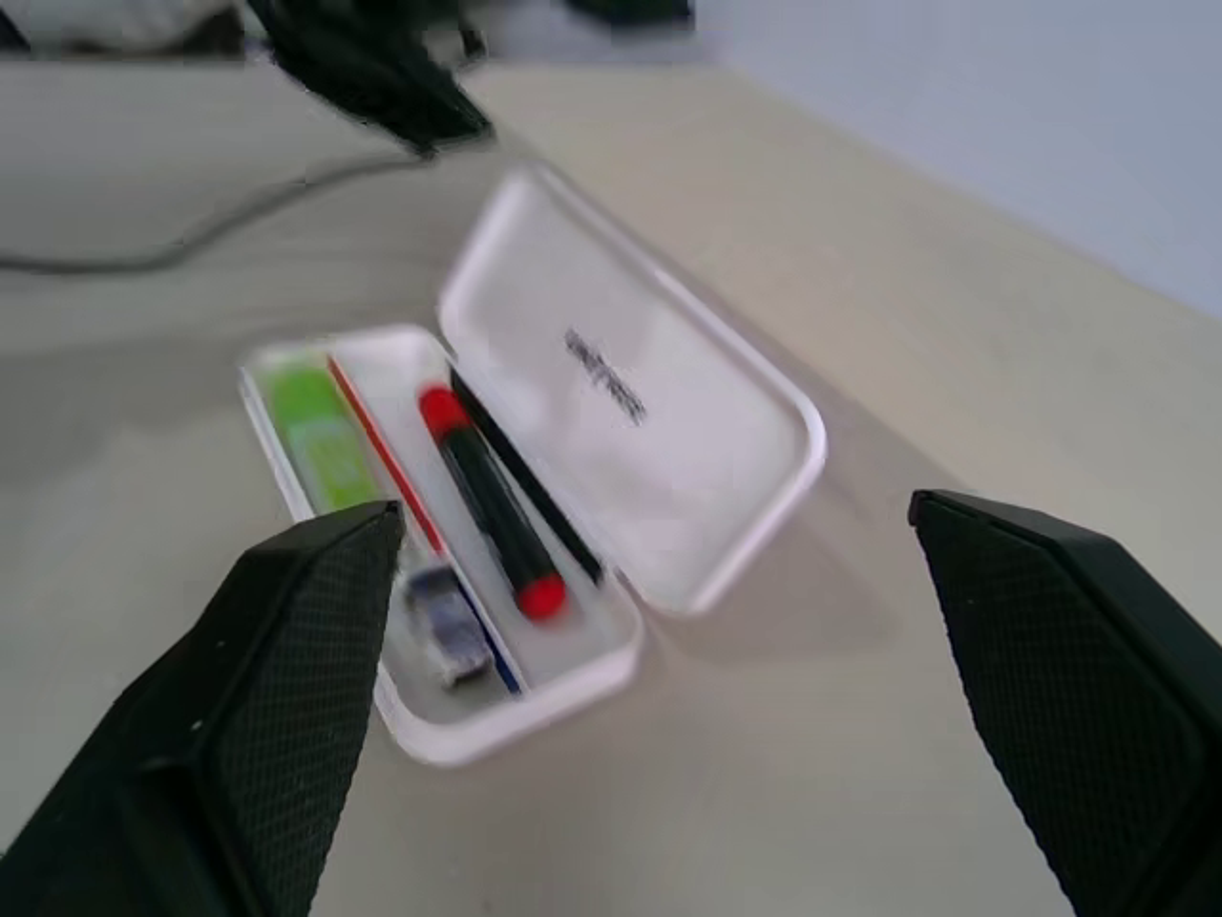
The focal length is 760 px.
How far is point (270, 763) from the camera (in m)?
0.063
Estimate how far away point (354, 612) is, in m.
0.084
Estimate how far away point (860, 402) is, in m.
0.429
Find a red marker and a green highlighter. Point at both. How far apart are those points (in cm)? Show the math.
Red marker: at (485, 491), depth ≈ 29.2 cm
Green highlighter: at (319, 438), depth ≈ 30.8 cm
Offset in the image plane ≈ 7.3 cm
Depth offset = 30.8 - 29.2 = 1.6 cm
Distance = sqrt(offset in the image plane^2 + depth offset^2) = sqrt(7.3^2 + 1.6^2) = 7.5 cm
